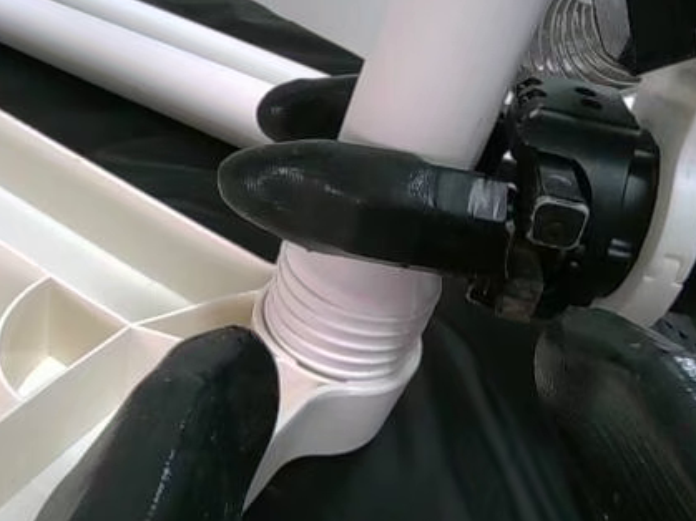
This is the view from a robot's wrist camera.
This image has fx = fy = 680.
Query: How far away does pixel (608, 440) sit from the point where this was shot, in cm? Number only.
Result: 7.8
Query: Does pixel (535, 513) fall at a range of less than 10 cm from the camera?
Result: no
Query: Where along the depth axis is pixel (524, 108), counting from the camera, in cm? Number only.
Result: 17.2
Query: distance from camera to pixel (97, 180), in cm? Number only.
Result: 24.2
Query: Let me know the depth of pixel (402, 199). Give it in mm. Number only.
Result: 152
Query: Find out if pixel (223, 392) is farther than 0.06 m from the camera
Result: yes
